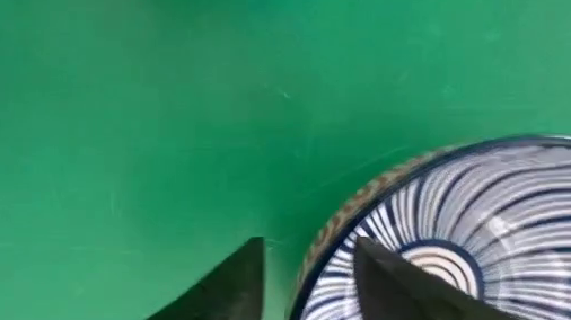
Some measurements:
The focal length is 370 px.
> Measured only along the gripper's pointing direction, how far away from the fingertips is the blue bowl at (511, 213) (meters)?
Approximately 0.023 m
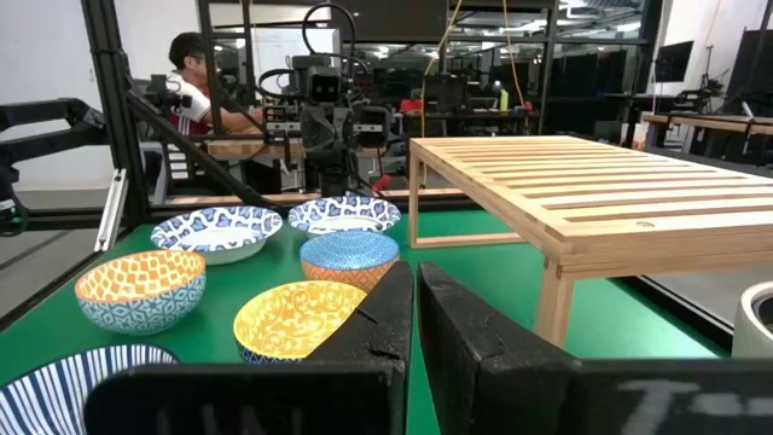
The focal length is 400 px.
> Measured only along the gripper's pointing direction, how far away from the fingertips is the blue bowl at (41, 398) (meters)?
Approximately 0.109 m
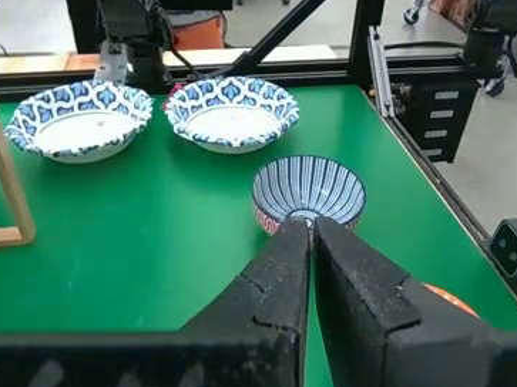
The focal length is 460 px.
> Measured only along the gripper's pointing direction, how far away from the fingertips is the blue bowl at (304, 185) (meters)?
Approximately 0.383 m
